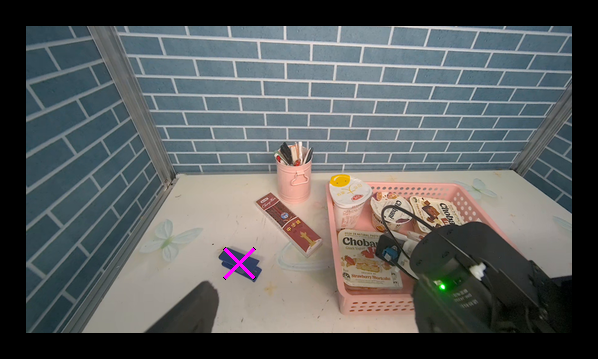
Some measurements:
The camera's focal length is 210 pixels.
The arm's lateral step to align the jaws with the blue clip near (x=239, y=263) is 14.1cm left.
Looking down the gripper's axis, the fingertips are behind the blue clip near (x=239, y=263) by 20.8cm.
